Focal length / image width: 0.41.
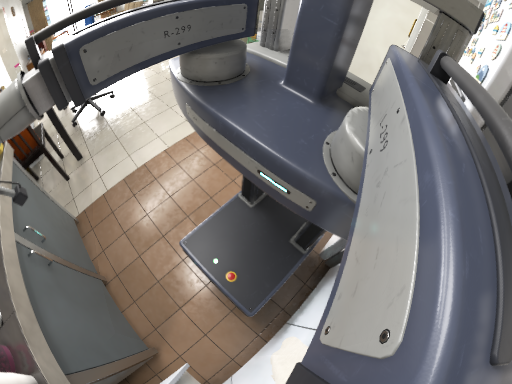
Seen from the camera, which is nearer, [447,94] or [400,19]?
[447,94]

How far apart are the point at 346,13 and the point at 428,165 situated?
26.7 centimetres

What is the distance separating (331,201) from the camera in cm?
24.1

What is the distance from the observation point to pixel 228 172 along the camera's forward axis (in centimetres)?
147.3

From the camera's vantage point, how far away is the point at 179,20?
201 millimetres

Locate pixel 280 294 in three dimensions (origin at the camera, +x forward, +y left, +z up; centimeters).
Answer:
(106.8, -13.8, -57.6)

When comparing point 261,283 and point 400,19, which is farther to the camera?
point 400,19

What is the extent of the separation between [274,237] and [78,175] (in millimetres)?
1673

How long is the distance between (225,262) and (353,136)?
819mm

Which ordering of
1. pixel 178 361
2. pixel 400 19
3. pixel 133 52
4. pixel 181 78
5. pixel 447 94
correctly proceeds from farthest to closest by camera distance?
1. pixel 400 19
2. pixel 178 361
3. pixel 181 78
4. pixel 133 52
5. pixel 447 94

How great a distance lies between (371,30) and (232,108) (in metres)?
2.298

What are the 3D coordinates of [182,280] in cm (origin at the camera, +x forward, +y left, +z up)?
(105.1, 41.4, -49.8)

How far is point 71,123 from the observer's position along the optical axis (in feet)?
5.406

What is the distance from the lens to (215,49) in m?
0.296

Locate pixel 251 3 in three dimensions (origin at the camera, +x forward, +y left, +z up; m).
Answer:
(0.254, 0.008, 0.323)

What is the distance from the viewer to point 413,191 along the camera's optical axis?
64mm

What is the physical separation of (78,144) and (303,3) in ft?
7.331

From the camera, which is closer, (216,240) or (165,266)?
(216,240)

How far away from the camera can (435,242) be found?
1.68 inches

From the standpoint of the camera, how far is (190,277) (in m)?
1.066

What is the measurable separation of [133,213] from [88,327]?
2.787 feet

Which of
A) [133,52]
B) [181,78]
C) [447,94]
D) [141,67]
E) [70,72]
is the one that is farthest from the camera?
[181,78]

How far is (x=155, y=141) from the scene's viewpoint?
1572 mm
